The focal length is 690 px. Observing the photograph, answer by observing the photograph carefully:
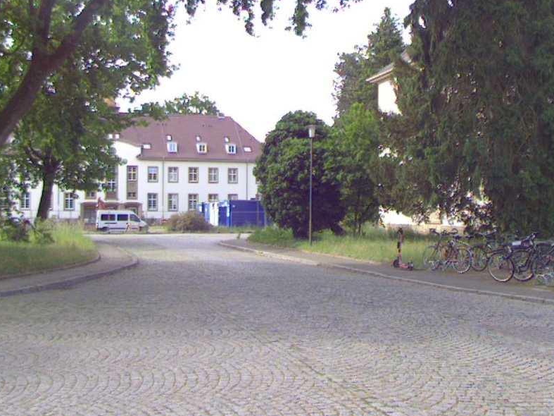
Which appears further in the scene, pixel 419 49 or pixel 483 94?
pixel 419 49

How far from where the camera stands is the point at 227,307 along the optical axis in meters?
11.3

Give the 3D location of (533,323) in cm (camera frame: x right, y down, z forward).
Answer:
(332, 144, 927)

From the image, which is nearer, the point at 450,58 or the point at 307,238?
the point at 450,58

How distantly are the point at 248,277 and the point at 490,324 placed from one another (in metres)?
7.73

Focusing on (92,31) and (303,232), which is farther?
(303,232)

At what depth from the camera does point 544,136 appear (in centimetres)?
2543

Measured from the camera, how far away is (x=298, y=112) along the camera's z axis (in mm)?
36809

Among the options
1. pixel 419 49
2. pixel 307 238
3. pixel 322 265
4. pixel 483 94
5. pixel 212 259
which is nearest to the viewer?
pixel 322 265

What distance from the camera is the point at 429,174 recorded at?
26.2 metres

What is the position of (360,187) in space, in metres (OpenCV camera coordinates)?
(4.43, -1.06, 37.69)

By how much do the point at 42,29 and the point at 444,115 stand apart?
14.6m

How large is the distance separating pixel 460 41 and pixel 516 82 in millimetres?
2809

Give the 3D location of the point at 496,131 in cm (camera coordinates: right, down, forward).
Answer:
(776, -263, 2506)

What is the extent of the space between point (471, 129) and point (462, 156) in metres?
1.87

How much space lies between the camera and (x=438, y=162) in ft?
84.5

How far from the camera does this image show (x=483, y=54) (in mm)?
26971

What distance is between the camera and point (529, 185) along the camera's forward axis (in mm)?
24762

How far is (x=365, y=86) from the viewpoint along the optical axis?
2252 inches

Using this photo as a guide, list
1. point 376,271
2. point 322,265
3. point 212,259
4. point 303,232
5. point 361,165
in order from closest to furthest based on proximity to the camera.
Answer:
point 376,271 → point 322,265 → point 212,259 → point 361,165 → point 303,232

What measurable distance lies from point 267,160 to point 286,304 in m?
24.5

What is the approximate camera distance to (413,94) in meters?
28.3

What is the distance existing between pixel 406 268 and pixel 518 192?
765 centimetres
